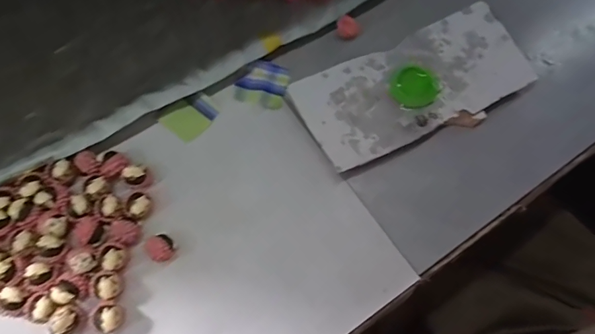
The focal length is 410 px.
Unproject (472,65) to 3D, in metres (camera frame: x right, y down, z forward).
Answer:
(0.146, -0.085, 0.342)

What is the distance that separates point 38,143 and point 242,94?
0.16m

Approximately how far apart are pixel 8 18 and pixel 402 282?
40.1 cm

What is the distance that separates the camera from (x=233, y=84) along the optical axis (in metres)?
0.35

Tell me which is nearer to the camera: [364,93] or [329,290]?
[329,290]

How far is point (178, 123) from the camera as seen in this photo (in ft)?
1.09

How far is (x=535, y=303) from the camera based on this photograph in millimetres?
459

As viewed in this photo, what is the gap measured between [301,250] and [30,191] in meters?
0.20

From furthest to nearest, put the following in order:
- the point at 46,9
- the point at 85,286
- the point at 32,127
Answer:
the point at 46,9
the point at 32,127
the point at 85,286

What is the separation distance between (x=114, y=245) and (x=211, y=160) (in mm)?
93

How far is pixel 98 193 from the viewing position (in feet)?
0.98

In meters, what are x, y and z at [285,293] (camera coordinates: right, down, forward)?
(-0.008, 0.091, 0.295)

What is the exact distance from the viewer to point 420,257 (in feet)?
0.98

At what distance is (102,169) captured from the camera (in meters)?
0.30

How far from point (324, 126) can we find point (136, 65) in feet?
0.54

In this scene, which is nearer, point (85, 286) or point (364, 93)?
point (85, 286)

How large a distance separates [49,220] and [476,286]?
0.45 m

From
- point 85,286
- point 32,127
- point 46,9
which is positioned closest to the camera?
point 85,286

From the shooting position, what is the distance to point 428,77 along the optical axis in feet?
1.08

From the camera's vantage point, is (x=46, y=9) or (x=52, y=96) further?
(x=46, y=9)

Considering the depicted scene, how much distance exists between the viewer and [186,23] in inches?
13.75

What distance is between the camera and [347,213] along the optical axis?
12.12 inches

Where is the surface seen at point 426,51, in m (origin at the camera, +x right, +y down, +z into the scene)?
(0.108, -0.097, 0.343)
